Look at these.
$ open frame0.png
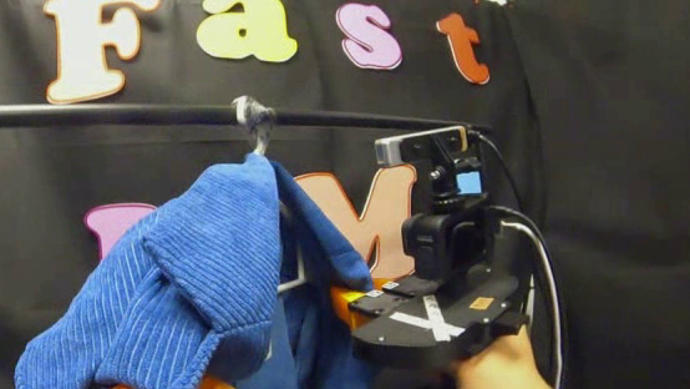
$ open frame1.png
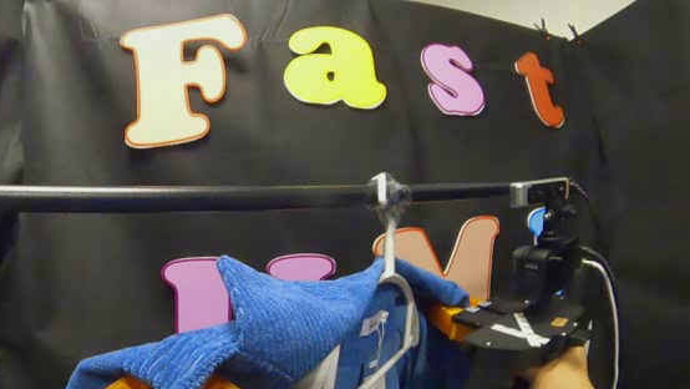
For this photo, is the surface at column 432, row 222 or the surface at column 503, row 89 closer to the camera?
surface at column 432, row 222
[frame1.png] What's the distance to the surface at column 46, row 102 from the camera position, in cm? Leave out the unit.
57.6
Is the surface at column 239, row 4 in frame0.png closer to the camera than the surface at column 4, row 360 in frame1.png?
No
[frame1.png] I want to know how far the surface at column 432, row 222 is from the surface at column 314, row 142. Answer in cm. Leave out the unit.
30.5
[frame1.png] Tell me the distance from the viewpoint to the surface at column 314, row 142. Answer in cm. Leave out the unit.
76.5
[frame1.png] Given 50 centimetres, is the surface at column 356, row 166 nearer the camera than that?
No
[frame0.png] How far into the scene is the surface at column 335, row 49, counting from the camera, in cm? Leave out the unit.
90.1
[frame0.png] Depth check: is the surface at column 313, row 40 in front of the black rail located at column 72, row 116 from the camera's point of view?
No
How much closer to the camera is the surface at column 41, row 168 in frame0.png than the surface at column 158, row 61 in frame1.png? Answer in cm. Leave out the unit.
14.1
